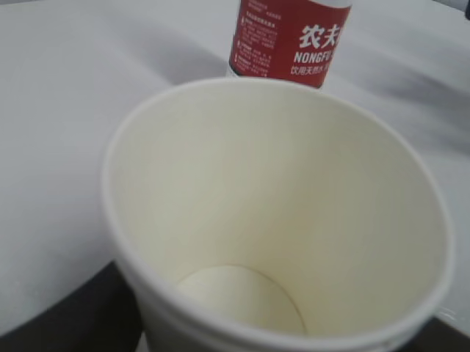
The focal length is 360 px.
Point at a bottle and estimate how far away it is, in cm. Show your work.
Location: (286, 39)
Edge pixels: (235, 29), (336, 44)
Size in the image = √((336 − 235)² + (44 − 29)²) = 102 px
Actual size ≈ 5.3 cm
Distance = focal length × actual size ÷ size in the image = 360 × 5.3 ÷ 102 = 18.7 cm
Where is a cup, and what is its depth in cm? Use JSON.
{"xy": [233, 253], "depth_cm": 13.7}
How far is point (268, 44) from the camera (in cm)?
18.1
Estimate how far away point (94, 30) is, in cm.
30.8
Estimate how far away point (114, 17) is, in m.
0.34
